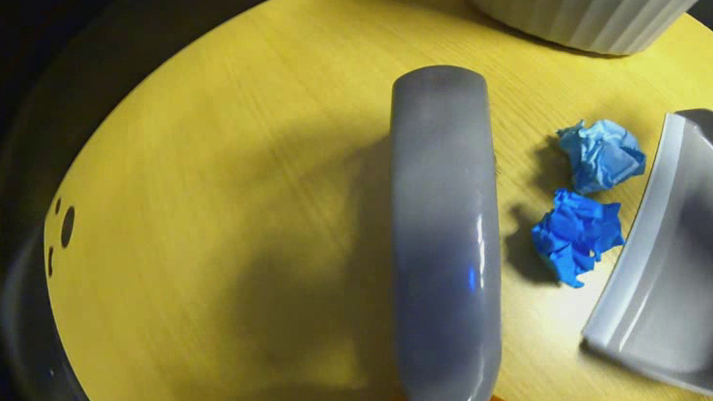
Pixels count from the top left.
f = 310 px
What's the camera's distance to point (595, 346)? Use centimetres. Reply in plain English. From where the picture was taken, point (595, 346) is about 10.2 centimetres away.
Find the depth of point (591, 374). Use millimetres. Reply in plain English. The range from the camera to point (591, 374) is 97 millimetres.
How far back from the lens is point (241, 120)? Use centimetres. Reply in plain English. Looking through the camera, point (241, 120) is about 19.6 centimetres away.
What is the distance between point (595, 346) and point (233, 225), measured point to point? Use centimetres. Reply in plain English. As the crow flies, point (595, 346) to point (233, 225) is 21.2 centimetres.
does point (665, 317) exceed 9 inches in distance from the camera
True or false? false
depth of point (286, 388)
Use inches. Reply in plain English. Point (286, 388) appears at a camera distance of 5.4 inches.
